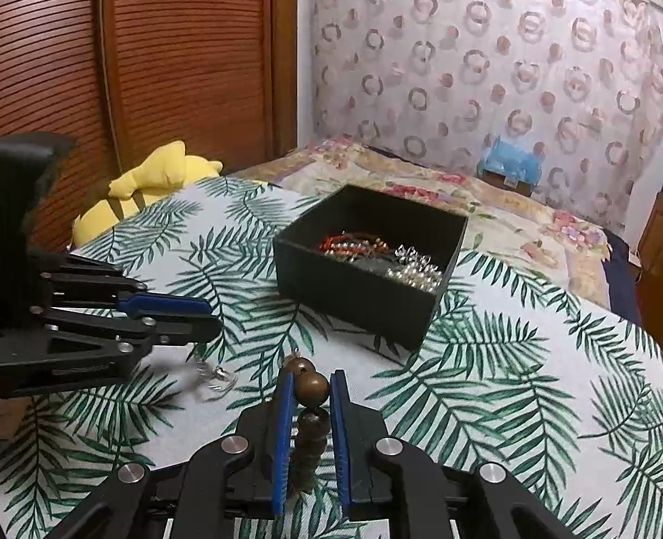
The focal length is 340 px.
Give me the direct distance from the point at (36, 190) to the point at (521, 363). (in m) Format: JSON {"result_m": 0.315}
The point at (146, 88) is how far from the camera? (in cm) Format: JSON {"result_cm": 80.8}
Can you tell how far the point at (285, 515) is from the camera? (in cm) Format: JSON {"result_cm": 14.2}
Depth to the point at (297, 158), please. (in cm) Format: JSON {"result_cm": 132.6}
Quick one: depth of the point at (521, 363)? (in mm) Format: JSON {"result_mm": 227}
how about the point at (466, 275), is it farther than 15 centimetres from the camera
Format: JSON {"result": true}
